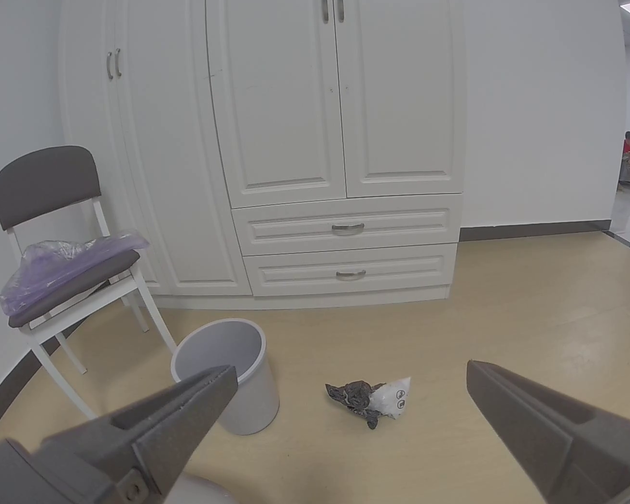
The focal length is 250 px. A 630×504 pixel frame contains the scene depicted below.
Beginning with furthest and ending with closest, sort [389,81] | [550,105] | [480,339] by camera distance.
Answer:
1. [550,105]
2. [480,339]
3. [389,81]

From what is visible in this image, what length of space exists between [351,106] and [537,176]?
4.319 feet

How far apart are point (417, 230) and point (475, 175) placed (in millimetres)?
758

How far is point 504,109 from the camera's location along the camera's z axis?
3.296ft

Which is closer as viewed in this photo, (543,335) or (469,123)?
(543,335)

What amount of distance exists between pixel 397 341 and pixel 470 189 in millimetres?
1005

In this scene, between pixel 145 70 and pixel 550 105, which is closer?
pixel 145 70

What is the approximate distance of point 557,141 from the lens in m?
1.00

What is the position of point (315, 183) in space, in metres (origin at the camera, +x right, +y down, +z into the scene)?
(0.001, -0.217, 0.784)

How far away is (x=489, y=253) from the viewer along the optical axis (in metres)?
1.20

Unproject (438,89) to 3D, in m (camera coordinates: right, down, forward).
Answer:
(0.359, -0.488, 0.605)

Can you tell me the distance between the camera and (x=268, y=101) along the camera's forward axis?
682 mm

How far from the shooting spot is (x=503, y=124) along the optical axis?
3.412ft

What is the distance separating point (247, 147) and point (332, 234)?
15.81 inches

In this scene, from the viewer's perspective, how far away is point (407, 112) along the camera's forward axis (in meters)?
0.65

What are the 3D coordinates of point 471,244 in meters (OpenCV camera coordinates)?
(0.948, -0.044, 1.339)

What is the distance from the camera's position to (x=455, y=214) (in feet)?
2.52

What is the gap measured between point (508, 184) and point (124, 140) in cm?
190.0

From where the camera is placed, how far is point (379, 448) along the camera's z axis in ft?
1.61

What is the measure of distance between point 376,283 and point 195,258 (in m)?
0.71

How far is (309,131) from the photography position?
28.05 inches

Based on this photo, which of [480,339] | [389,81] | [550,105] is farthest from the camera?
[550,105]

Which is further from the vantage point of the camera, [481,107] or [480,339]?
[481,107]
